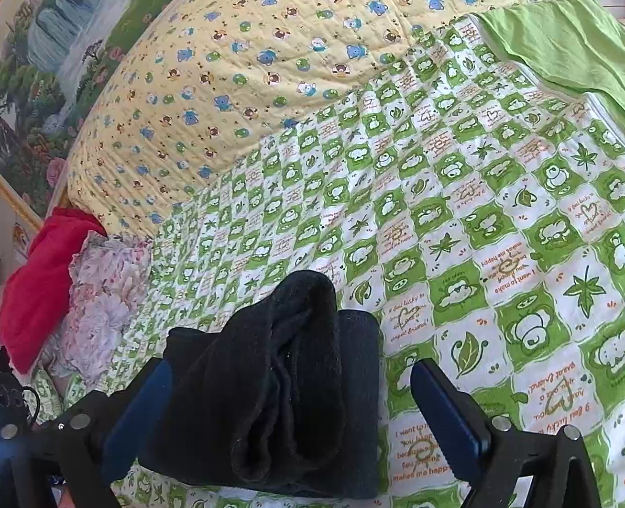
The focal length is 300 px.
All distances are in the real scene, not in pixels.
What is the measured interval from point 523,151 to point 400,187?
0.476 ft

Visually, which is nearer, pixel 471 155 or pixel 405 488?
pixel 405 488

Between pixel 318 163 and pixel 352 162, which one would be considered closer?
pixel 352 162

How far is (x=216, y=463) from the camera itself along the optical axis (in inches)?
5.50

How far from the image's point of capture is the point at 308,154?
1.558 ft

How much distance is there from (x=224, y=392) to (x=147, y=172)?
0.656 m

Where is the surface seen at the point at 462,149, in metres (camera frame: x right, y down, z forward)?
(0.164, -0.116, 0.277)

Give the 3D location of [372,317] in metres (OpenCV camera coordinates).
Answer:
(0.041, 0.042, 0.193)

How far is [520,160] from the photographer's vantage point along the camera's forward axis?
0.681ft

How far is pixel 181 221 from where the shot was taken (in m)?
0.676

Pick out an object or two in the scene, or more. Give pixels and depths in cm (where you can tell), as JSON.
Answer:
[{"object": "framed painting", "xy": [36, 80]}, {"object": "green sheet", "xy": [581, 56]}, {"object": "red cloth", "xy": [40, 286], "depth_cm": 53.3}, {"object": "floral cloth", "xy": [103, 305], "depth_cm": 59.1}]

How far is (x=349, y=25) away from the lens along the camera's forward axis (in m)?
0.414

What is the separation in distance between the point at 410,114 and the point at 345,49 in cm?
19.5

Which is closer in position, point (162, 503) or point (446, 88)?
point (162, 503)

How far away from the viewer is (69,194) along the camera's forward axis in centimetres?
69.3

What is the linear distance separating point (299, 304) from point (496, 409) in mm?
123

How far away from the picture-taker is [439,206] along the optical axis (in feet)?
0.836

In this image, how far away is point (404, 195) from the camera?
0.299 m
